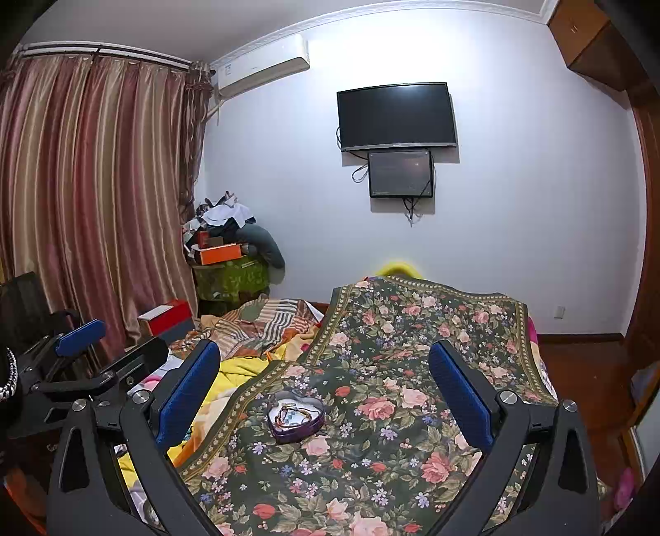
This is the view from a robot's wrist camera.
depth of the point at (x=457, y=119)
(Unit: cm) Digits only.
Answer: 120.6
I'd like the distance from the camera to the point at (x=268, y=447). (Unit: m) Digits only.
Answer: 0.338
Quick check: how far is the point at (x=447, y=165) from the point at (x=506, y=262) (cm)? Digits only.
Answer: 71.3
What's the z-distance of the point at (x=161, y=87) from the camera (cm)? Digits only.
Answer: 141.0
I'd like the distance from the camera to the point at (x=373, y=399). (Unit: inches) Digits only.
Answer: 16.3
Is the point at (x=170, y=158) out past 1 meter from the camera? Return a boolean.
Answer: true
